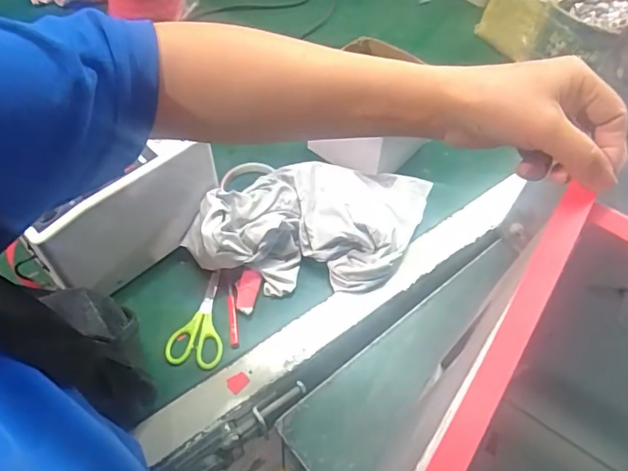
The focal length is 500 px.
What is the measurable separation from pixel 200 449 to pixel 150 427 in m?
0.054

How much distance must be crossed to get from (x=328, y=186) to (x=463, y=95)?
36.4 centimetres

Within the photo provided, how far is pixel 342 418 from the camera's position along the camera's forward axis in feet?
1.756

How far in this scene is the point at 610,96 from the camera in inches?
10.65

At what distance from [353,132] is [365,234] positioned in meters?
0.282

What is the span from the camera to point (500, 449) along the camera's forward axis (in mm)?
518

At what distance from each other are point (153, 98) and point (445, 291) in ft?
1.443

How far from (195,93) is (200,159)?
29.9 cm

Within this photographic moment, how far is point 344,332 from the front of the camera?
57.5 cm

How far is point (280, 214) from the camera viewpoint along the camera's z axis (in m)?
0.595

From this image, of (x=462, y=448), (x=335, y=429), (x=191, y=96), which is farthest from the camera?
(x=335, y=429)

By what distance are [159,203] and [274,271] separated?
15.5cm

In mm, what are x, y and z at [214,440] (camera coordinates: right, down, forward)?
(-101, 207, 509)

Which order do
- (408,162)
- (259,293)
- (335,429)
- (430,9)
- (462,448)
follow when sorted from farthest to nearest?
(430,9)
(408,162)
(259,293)
(335,429)
(462,448)

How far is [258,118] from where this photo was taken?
1.030 feet

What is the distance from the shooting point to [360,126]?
31.1 centimetres

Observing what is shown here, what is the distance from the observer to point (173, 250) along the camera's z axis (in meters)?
0.615

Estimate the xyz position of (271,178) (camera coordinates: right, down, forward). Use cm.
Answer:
(-5.3, -7.0, 62.2)

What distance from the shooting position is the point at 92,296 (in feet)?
1.673

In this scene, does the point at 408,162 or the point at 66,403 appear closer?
the point at 66,403

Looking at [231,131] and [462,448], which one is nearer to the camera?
[462,448]

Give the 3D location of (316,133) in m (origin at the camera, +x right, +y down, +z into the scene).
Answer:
(0.001, -0.065, 0.321)

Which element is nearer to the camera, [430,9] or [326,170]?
[326,170]
